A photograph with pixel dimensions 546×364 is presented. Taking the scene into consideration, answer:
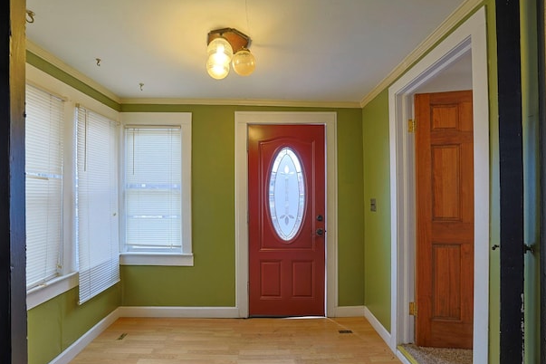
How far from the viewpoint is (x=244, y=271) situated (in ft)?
9.48

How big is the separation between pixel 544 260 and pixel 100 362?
9.04ft

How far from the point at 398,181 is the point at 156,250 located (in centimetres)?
246

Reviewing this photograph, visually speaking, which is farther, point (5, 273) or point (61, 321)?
point (61, 321)

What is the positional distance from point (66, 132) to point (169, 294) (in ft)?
6.02

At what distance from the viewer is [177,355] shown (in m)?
2.19

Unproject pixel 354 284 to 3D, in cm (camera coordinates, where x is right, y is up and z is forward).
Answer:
(88, -111, 294)

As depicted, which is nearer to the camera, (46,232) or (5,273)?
(5,273)

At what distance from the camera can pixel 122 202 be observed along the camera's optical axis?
9.25 ft

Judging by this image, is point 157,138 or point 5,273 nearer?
point 5,273

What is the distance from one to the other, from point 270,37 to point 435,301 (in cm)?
232

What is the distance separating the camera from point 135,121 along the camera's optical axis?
2.82 m

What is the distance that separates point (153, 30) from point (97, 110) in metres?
1.23

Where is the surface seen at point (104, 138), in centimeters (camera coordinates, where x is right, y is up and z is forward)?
(-162, 41, 257)

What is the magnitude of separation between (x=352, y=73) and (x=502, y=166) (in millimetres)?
1710

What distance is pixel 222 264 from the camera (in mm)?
2887

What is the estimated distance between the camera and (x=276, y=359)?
2151 millimetres

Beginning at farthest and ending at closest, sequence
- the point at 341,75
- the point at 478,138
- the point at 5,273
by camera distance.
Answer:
the point at 341,75 → the point at 478,138 → the point at 5,273

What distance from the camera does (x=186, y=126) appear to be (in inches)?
113

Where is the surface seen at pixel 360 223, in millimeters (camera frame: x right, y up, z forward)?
(952, -448, 2960)

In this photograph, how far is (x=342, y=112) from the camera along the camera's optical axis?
2.99 metres

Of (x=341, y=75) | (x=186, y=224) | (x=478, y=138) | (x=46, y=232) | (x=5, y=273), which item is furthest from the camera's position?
(x=186, y=224)

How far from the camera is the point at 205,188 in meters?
2.88
